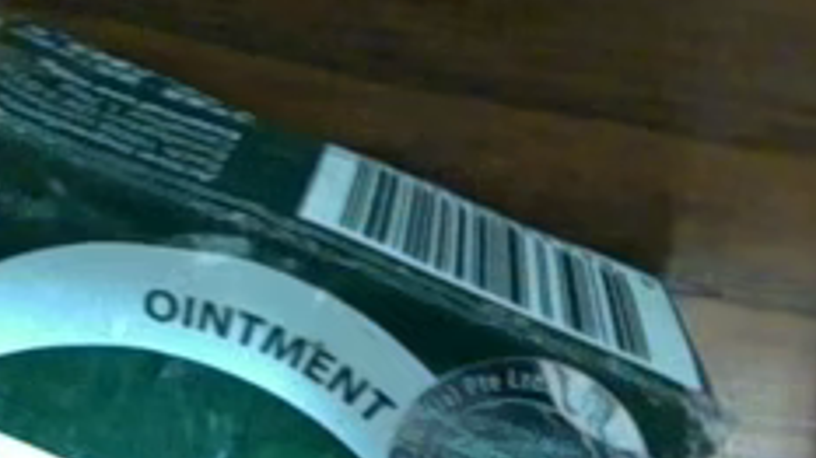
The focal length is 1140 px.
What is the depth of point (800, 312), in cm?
9.8
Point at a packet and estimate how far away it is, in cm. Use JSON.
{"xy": [253, 424], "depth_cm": 8.0}
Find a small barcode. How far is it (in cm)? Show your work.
Location: (597, 298)
Opposite edges: (313, 176), (686, 337)
Size in pixels = sqrt((686 - 313)^2 + (337 - 176)^2) = 406 px
Real size: about 3.1 cm
Depth = focal length * real size / size in pixels = 1140 * 3.1 / 406 = 8.7 cm
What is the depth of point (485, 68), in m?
0.095
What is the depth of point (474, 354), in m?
0.078
